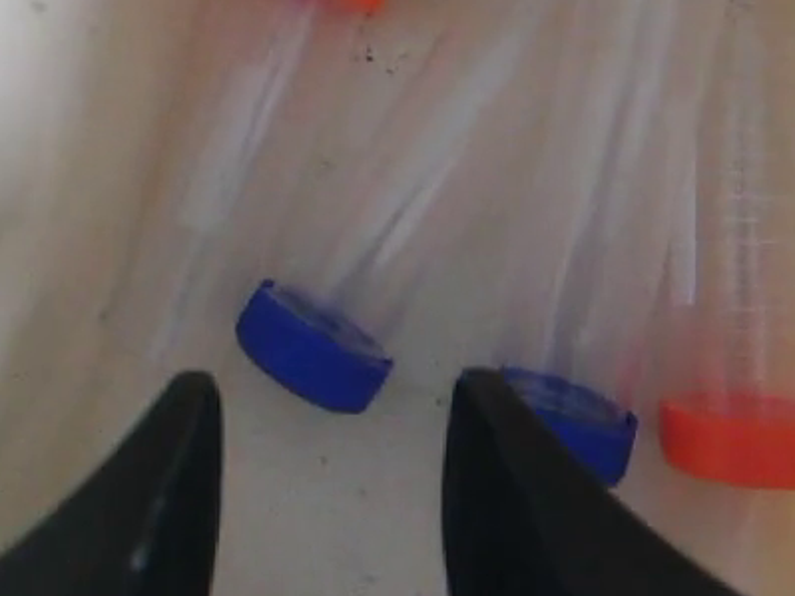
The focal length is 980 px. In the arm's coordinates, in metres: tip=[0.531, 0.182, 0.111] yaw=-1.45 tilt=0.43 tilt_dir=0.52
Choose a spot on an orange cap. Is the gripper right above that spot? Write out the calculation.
Orange cap: pixel (750, 441)
Spot straight below the gripper: (409, 342)
Gap right in the image ≈ 0.069 m
Gap up in the image ≈ -0.015 m
Image right, in the arm's axes = (cos(yaw), sin(yaw)) = (cos(-1.45), sin(-1.45)) = (0.121, -0.993)
Image up, in the arm's axes = (-sin(yaw), cos(yaw)) = (0.993, 0.121)
Move = gap right × image right + gap up × image up = 0.069 × (0.121, -0.993) + (-0.015) × (0.993, 0.121) = (-0.007, -0.070) m
Goal = tip + move = (0.531, 0.182) + (-0.007, -0.070) = (0.524, 0.112) m
Distance to move = √((-0.007)² + (-0.070)²) = 0.070 m
Lined up (within 0.02 m)? 0.070 ≥ 0.02, so no
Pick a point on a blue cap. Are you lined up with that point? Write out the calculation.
Blue cap: pixel (594, 413)
Spot straight below the gripper: (409, 342)
Gap right in the image ≈ 0.039 m
Gap up in the image ≈ -0.012 m
Image right, in the arm's axes = (cos(yaw), sin(yaw)) = (cos(-1.45), sin(-1.45)) = (0.121, -0.993)
Image up, in the arm's axes = (-sin(yaw), cos(yaw)) = (0.993, 0.121)
Move = gap right × image right + gap up × image up = 0.039 × (0.121, -0.993) + (-0.012) × (0.993, 0.121) = (-0.007, -0.040) m
Goal = tip + move = (0.531, 0.182) + (-0.007, -0.040) = (0.524, 0.142) m
Distance to move = √((-0.007)² + (-0.040)²) = 0.041 m
Lined up (within 0.02 m)? 0.041 ≥ 0.02, so no
